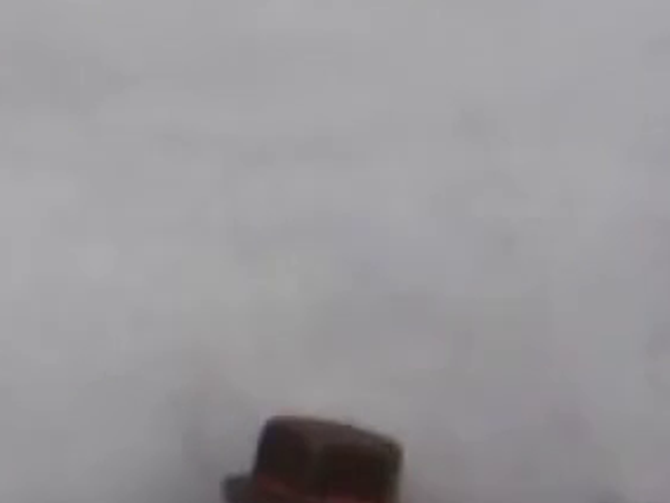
measured depth of the surface at 411,86 = 13 centimetres.
point-to-point distance the surface at 149,192–the surface at 442,412 = 4 centimetres.
sensor-to-surface at 465,133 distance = 13 centimetres.
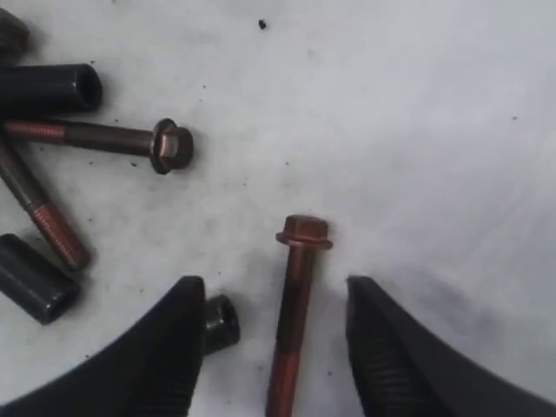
measured depth of the sleeve at 219,322 = 15 centimetres.
point-to-point distance the surface at 457,62–the sleeve at 219,322 = 13 centimetres.
sensor-to-surface at 514,81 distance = 16 centimetres.
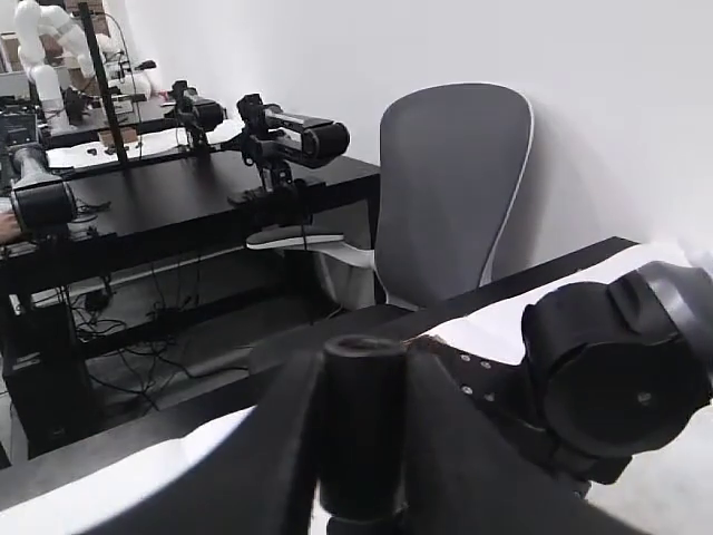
measured depth of the grey office chair at 451,190 = 115 centimetres.
point-to-point distance the black sleeve at 362,447–the surface at 98,305 = 295 centimetres.
sensor-to-black sleeve at 362,447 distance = 11 centimetres.
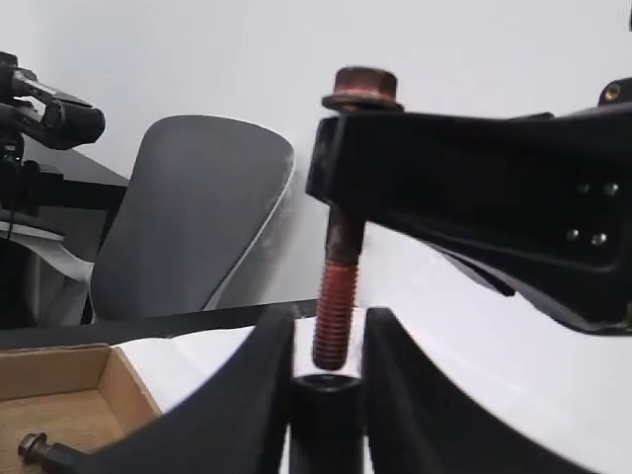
measured depth of the surface at 247,437 = 7 centimetres.
point-to-point distance the open brown cardboard box at 73,389–the rusty reddish hex-head metal bolt at 338,287 = 39 centimetres.
sensor-to-open brown cardboard box at 73,389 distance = 41 centimetres.
